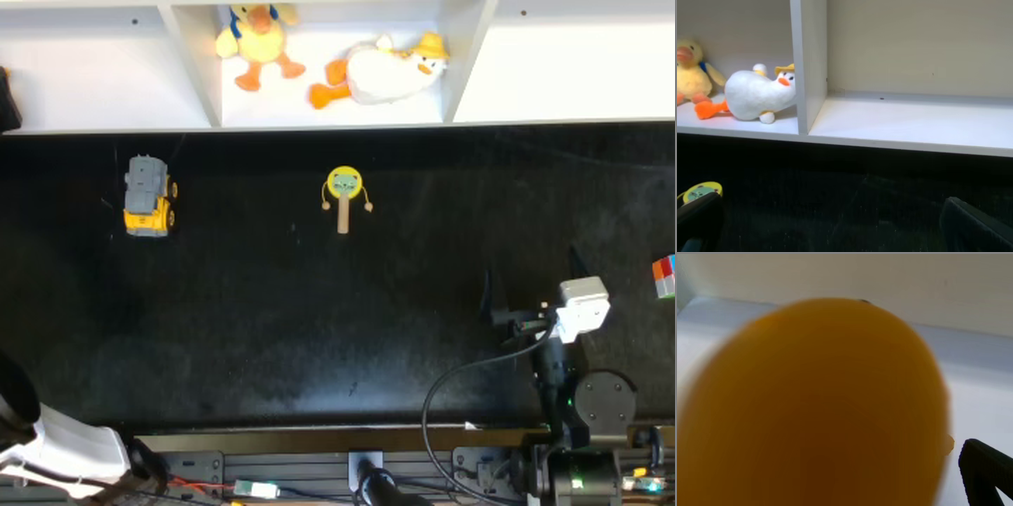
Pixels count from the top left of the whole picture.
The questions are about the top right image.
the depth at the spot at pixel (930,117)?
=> ~38.5 centimetres
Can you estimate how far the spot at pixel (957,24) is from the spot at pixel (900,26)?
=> ~10.1 centimetres
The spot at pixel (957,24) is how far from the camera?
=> ~42.4 centimetres
